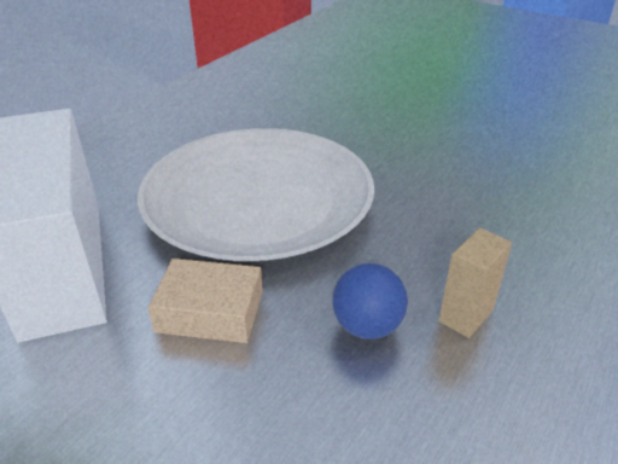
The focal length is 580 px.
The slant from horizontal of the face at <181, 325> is 90°.
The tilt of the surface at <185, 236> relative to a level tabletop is 23°.
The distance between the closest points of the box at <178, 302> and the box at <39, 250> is 3.0 cm.
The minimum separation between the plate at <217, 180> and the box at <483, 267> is 8.2 cm.
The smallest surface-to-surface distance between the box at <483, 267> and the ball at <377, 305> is 2.1 cm.
